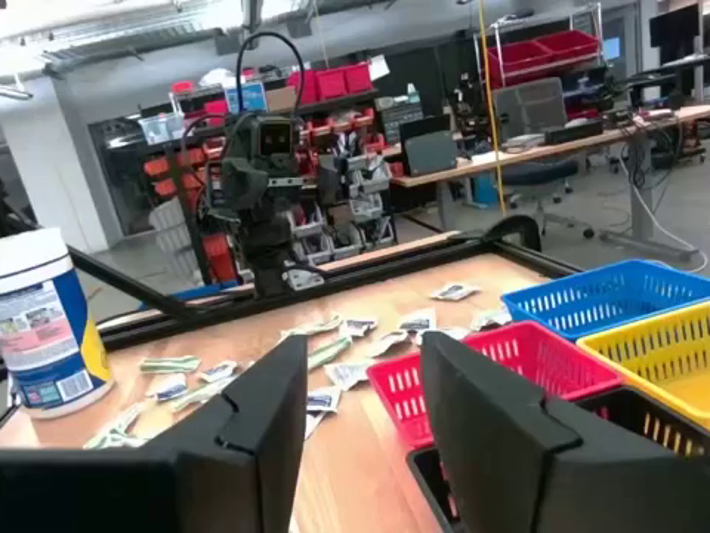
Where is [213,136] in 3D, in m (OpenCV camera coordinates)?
(-0.756, -0.690, 2.495)

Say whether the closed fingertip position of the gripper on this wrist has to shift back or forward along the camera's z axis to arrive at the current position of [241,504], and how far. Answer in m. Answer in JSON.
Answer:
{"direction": "back", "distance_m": 0.059}

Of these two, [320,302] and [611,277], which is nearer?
[611,277]

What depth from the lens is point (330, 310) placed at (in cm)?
71.8

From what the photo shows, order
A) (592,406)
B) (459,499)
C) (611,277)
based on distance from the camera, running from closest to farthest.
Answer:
(459,499) < (592,406) < (611,277)

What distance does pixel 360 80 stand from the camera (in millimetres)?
2342

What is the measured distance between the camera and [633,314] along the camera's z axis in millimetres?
511

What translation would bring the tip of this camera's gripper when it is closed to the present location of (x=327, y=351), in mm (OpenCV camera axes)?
(-34, 80, 445)

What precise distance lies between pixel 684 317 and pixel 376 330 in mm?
321

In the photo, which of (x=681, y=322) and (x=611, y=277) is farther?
(x=611, y=277)

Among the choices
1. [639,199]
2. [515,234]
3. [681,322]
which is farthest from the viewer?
[639,199]

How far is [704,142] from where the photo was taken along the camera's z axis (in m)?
4.881

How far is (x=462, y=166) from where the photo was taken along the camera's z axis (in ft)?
9.062

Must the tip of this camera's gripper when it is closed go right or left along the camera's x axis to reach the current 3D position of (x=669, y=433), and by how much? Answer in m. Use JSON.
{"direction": "right", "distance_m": 0.179}

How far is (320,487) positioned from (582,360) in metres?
0.211

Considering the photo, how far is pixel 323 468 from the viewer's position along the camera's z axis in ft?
1.196

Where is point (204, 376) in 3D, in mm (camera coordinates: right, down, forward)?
(-185, 135, 572)

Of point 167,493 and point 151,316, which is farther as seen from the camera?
point 151,316

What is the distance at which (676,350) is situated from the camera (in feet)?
1.297

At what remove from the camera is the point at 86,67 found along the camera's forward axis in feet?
15.452

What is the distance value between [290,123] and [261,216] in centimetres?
15.3

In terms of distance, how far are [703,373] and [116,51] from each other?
214.82 inches

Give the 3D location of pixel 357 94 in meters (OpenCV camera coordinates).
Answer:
(0.005, -0.841, 2.345)

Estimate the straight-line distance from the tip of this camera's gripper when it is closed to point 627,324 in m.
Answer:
0.348

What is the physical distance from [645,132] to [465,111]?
172.6 cm

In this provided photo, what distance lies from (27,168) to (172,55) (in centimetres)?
194.5

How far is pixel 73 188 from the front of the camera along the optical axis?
4878 mm
